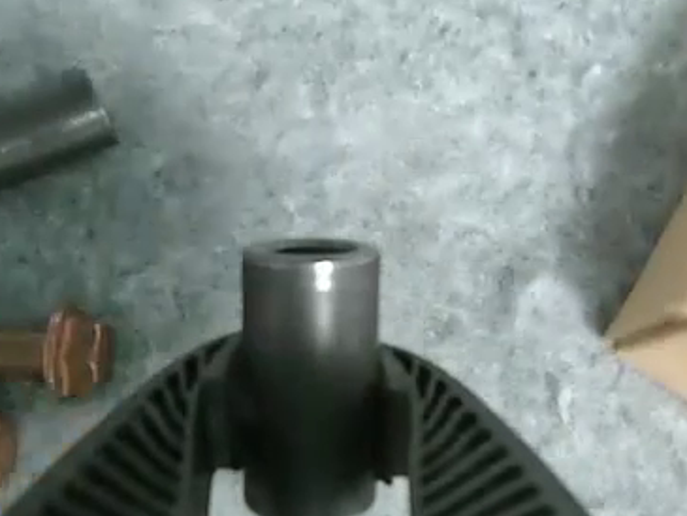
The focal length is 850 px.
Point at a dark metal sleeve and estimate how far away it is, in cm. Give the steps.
Pixel: (14, 140)
Edges: (9, 98), (41, 174)
Span in the image = sqrt((41 - 9)^2 + (174 - 98)^2) = 82 px
True span ≈ 1.7 cm
Distance from the camera = focal length * true span / span in the image = 850 * 1.7 / 82 = 17.6 cm
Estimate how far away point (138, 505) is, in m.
0.091
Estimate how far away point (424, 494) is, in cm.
9.4
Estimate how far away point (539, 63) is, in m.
0.214
